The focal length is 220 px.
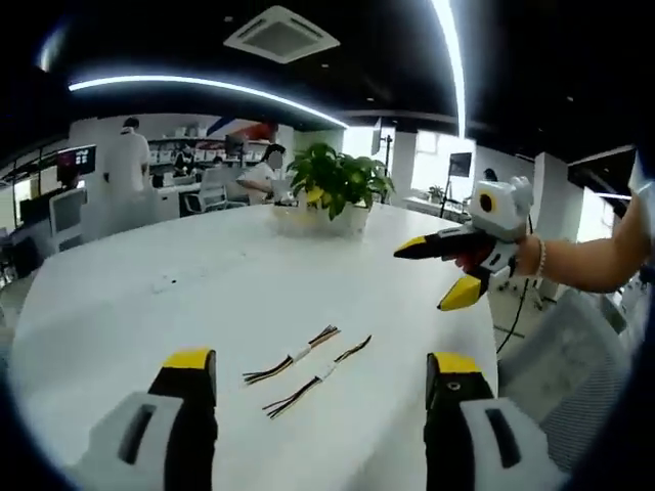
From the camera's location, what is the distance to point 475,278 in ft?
0.611

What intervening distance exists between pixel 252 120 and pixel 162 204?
4604 millimetres

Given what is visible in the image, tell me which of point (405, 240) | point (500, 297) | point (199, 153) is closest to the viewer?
point (405, 240)

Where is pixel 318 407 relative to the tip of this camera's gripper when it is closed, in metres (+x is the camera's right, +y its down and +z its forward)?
(-0.004, 0.112, 0.064)

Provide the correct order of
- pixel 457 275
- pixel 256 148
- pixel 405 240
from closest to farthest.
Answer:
pixel 457 275 < pixel 405 240 < pixel 256 148

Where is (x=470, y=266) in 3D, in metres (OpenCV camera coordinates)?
(0.193, 0.016, 0.240)

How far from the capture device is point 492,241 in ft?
0.713

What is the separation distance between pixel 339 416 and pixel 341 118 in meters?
6.566

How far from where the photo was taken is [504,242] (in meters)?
0.198

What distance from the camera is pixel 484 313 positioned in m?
0.367

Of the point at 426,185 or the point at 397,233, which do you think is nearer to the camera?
the point at 397,233

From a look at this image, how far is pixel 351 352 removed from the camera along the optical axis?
27.2 centimetres

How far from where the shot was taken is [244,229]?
759mm

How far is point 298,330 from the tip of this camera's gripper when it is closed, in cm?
19.4

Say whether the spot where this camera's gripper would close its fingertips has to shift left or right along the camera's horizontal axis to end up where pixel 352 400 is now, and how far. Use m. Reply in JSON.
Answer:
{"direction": "right", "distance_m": 0.033}

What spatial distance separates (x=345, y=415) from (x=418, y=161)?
578.3 cm

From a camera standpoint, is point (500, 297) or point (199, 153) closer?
point (500, 297)

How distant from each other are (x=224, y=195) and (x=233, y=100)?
3.465 metres

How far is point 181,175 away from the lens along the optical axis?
3.180m

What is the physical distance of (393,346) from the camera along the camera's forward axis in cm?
28.7

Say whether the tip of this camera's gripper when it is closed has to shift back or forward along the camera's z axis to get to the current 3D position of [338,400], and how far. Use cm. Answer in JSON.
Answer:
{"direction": "forward", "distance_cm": 7.4}

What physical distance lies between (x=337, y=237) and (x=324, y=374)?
1.841ft

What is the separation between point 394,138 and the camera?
5.014 metres

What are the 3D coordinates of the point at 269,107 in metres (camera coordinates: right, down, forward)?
(-1.495, -3.954, 4.735)

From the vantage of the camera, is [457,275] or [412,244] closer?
[412,244]

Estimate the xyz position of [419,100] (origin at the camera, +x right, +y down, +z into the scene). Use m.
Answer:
(1.974, -3.222, 3.371)

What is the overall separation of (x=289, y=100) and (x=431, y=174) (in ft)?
12.601
